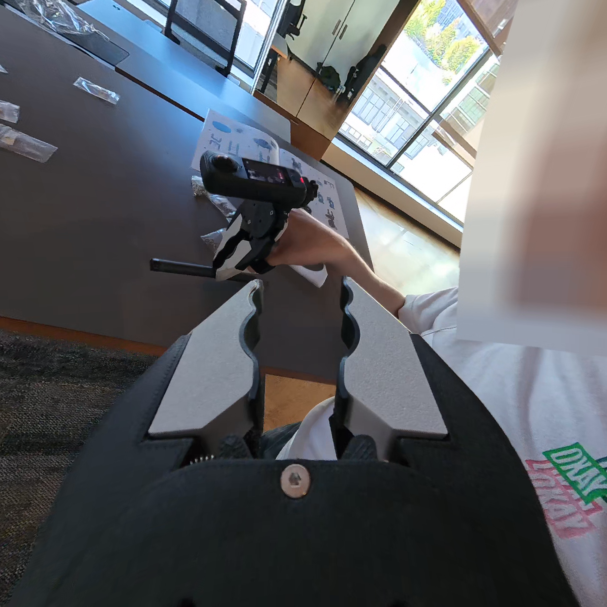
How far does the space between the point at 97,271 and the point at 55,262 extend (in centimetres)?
4.0

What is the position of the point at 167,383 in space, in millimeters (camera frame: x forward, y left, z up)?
(75, 40, -24)

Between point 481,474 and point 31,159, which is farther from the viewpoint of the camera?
point 31,159

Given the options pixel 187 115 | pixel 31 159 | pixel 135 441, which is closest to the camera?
pixel 135 441

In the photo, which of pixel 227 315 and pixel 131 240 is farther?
pixel 131 240

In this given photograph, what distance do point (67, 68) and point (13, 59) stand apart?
74mm

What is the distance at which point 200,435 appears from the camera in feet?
0.206

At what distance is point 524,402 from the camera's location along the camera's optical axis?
9.59 inches

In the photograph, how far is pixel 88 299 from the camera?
29.8 cm

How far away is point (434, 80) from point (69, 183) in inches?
163.79

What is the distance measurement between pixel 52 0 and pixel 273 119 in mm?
1531

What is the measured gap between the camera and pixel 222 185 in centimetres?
25.1

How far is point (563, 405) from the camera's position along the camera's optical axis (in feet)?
0.741

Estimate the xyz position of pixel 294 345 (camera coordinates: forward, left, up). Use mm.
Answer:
(422, 15, -70)

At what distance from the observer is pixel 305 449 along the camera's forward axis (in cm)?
36.3

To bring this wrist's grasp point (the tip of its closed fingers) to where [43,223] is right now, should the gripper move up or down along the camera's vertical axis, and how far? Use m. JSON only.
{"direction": "up", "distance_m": 0.084}

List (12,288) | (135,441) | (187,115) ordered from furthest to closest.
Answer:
(187,115), (12,288), (135,441)

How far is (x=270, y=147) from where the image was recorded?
2.291 ft

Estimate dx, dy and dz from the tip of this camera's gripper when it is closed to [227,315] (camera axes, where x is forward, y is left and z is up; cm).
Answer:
(-5.0, 3.0, -1.9)

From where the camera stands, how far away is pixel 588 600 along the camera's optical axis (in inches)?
6.44

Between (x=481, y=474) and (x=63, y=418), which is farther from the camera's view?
(x=63, y=418)

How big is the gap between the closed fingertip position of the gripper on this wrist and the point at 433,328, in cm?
31.9

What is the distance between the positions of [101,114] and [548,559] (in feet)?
2.268

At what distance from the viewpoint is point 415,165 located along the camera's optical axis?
3914 millimetres

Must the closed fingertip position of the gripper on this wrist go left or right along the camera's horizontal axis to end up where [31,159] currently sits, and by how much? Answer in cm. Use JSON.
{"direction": "left", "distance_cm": 37.0}

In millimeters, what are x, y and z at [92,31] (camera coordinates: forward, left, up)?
(558, 463, 597)

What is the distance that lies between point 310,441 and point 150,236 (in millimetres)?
386
